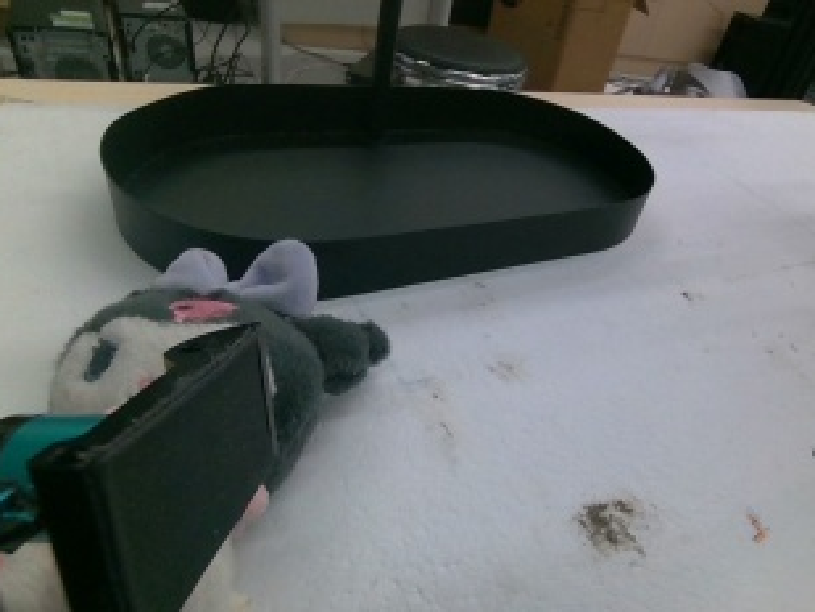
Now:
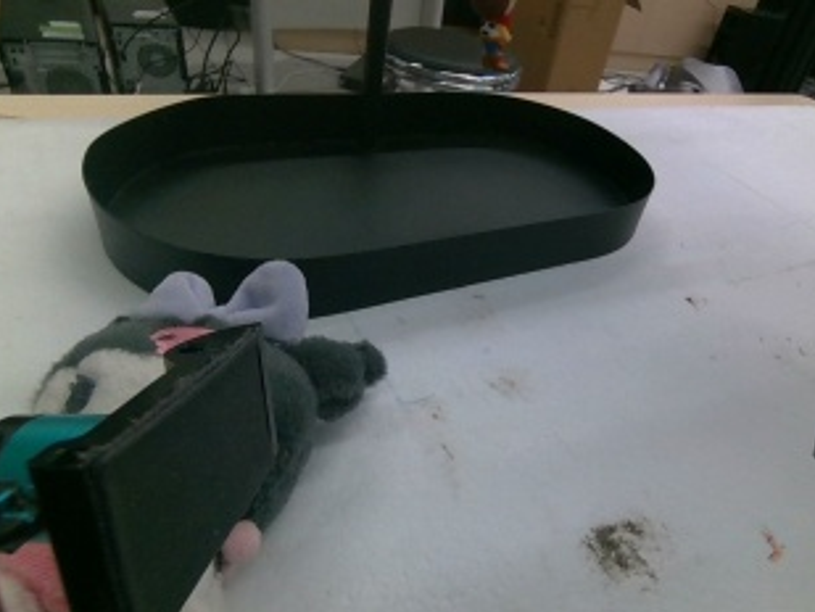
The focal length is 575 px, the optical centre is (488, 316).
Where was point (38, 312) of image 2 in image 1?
[55, 286]
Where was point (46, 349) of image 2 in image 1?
[64, 319]
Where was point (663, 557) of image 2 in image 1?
[651, 535]
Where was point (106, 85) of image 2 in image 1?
[115, 75]
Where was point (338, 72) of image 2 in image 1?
[344, 68]
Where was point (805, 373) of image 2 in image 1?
[796, 367]
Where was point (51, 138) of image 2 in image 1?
[68, 121]
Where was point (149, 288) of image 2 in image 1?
[162, 266]
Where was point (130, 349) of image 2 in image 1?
[149, 317]
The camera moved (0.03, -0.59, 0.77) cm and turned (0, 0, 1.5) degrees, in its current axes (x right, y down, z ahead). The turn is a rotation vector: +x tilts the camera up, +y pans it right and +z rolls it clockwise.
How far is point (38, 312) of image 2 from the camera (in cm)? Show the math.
Match in image 1: (55, 286)
Lens distortion: small
Corrected for the turn = (55, 286) rotated by (0, 0, -1.5) degrees = (54, 297)
Disparity in x = 54 - 38 = 16 px
Pixels from centre = 54 - 488 = -434 px
Depth = (focal length · move right - pixels from centre · move ahead) / disparity = (575 · 0.03 - (-434) · 0.77) / 16 = (17.25 - (-334.18)) / 16 = 351.43 / 16 = 22.0 cm
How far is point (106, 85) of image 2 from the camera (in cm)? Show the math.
Match in image 1: (115, 75)
Lens distortion: small
Corrected for the turn = (115, 75) rotated by (0, 0, -1.5) degrees = (109, 85)
Disparity in x = 109 - 106 = 3 px, too small to triangulate
Depth by eye ≈ 122.7 cm
